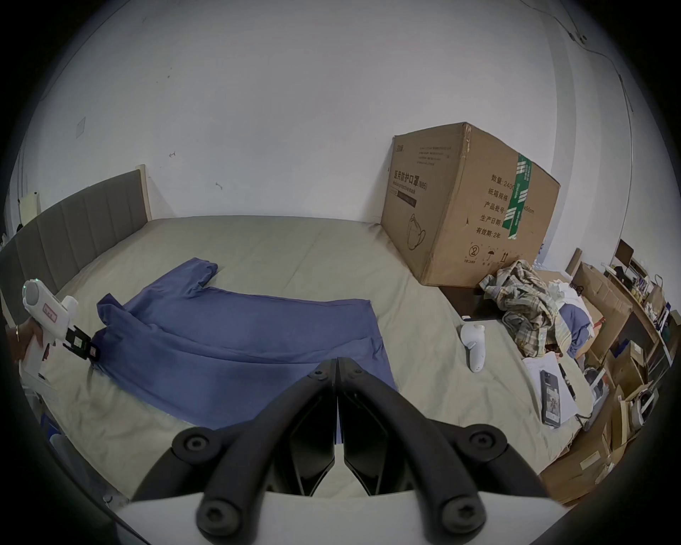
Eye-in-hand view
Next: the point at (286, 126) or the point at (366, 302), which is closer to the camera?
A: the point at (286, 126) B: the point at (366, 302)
B
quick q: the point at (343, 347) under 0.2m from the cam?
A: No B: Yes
A
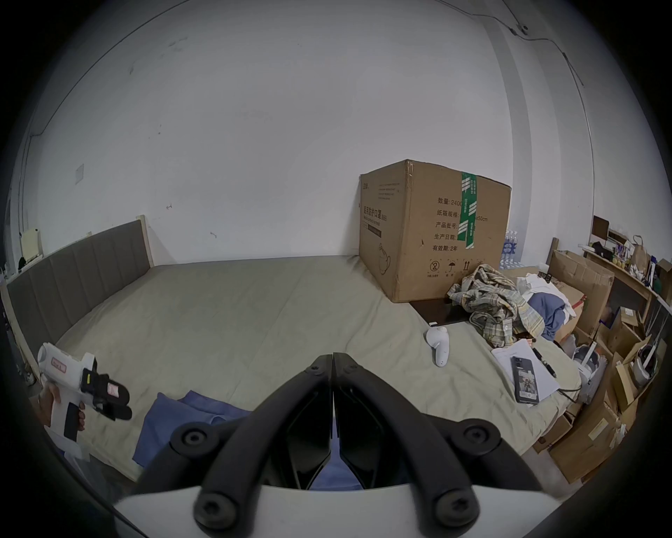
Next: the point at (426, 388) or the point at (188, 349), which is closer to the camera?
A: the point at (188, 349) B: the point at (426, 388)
B
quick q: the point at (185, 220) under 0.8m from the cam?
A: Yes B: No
B
